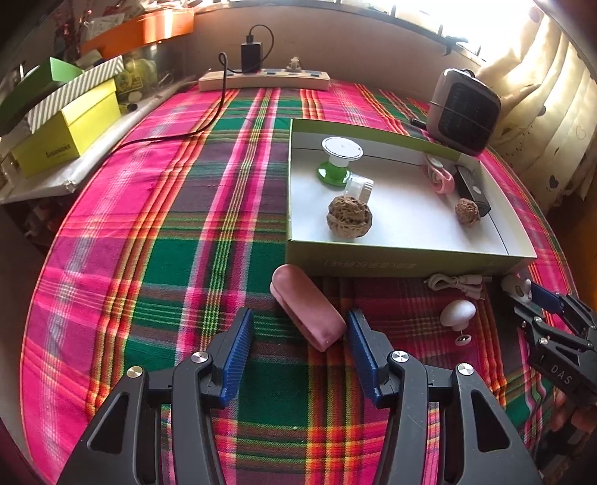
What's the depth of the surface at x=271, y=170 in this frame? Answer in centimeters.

It's 19.6 cm away.

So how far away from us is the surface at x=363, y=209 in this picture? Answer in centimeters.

13.8 cm from the camera.

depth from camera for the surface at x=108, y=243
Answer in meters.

Its depth is about 0.142 m.

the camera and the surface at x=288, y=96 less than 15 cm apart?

no

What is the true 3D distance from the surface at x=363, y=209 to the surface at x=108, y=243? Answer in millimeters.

Around 198 mm, point to point.

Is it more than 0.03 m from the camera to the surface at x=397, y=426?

yes

